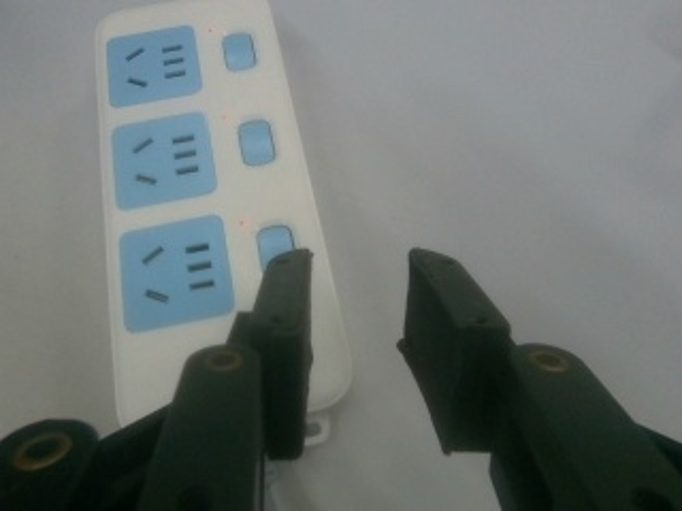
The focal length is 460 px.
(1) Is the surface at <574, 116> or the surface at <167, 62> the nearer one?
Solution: the surface at <167, 62>
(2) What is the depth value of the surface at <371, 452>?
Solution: 6.2 inches
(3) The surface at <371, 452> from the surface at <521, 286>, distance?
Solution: 3.2 inches
